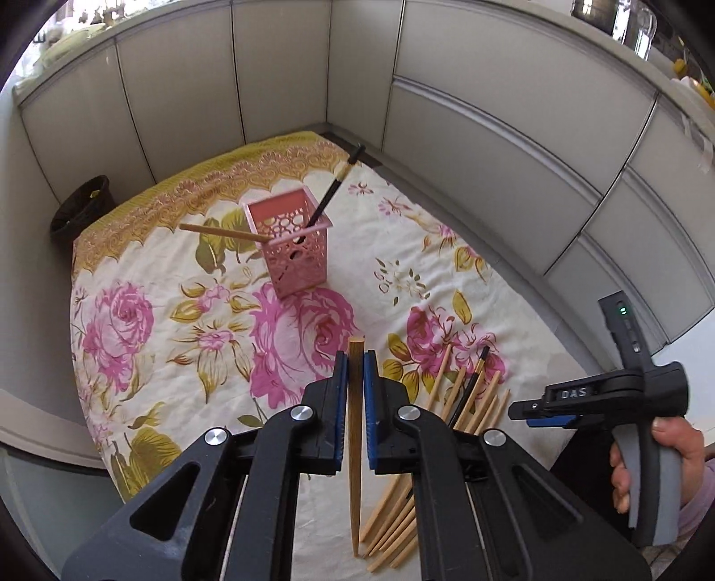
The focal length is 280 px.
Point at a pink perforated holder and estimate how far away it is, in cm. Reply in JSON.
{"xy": [296, 267], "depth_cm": 30.1}
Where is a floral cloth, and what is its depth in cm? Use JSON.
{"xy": [184, 339], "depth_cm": 28.6}
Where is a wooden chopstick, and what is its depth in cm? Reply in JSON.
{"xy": [356, 346], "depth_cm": 11.7}
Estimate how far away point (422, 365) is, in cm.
29.5
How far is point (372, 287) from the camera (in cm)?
35.2
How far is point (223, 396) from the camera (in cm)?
25.8
